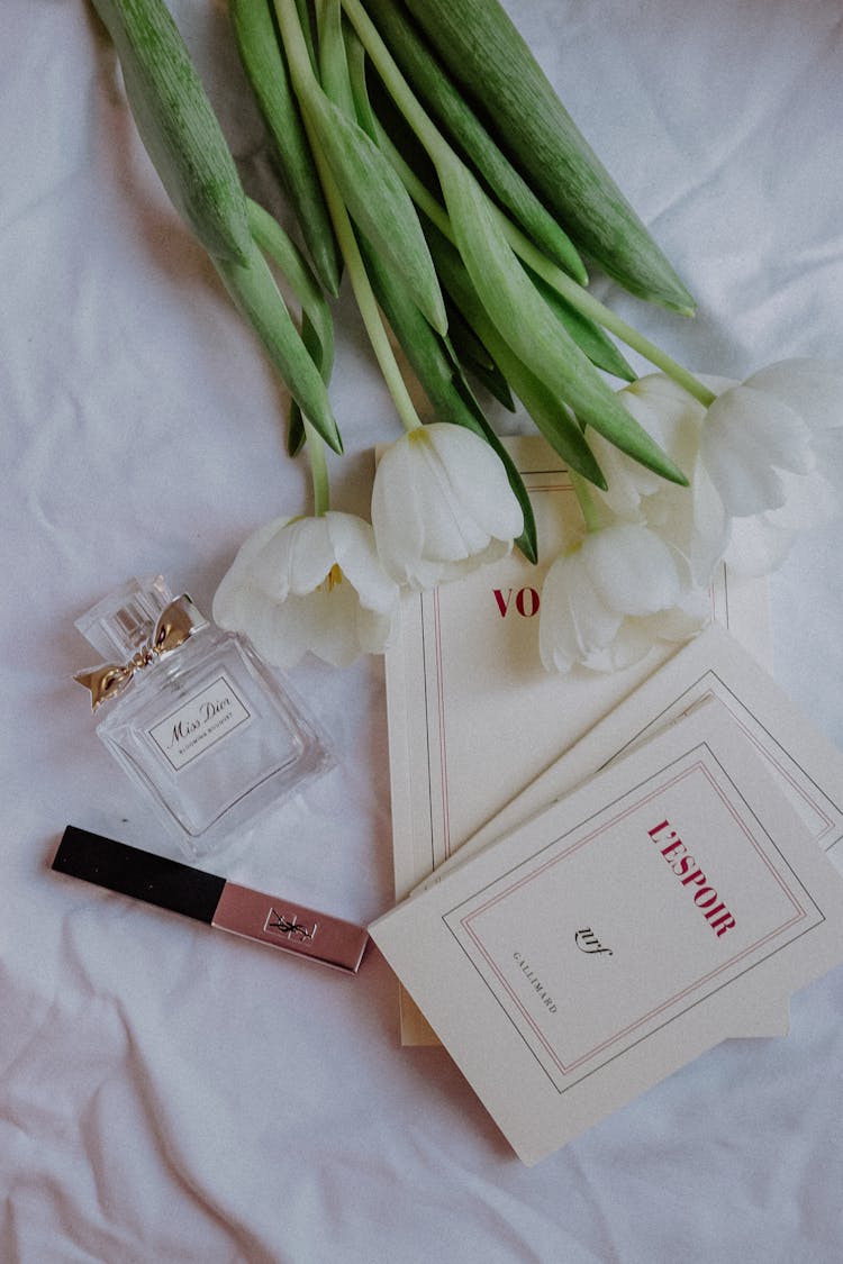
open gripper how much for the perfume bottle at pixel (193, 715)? roughly 6 cm
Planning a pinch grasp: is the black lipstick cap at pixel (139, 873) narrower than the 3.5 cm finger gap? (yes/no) yes
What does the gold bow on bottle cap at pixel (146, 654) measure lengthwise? roughly 5 cm
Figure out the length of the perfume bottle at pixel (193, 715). roughly 9 cm
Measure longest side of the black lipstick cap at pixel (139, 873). roughly 6 cm
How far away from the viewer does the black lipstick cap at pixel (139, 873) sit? roughly 61 cm
